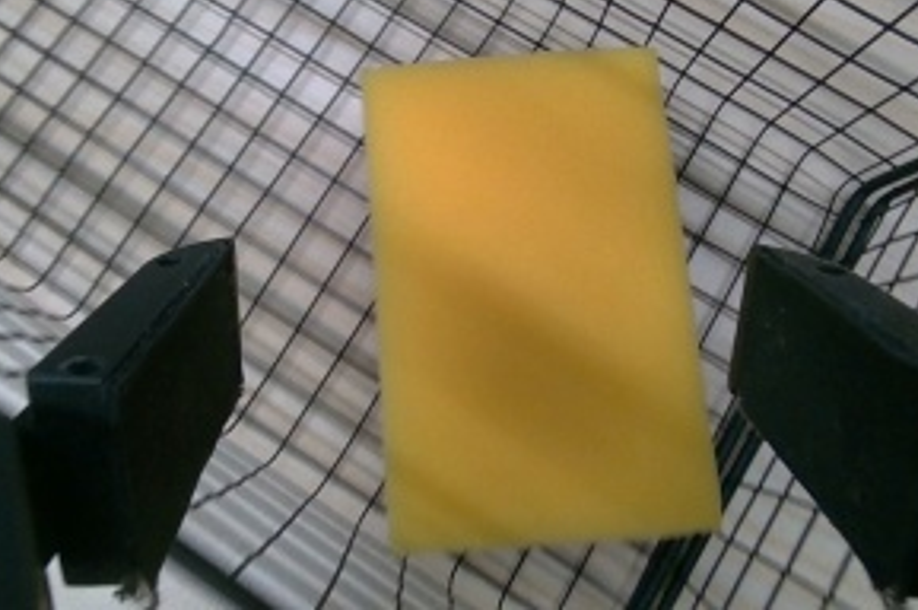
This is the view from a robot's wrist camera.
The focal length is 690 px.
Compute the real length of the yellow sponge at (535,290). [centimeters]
~10.7 cm
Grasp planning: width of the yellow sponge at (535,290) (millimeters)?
~67 mm
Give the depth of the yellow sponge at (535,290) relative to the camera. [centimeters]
~15.0 cm
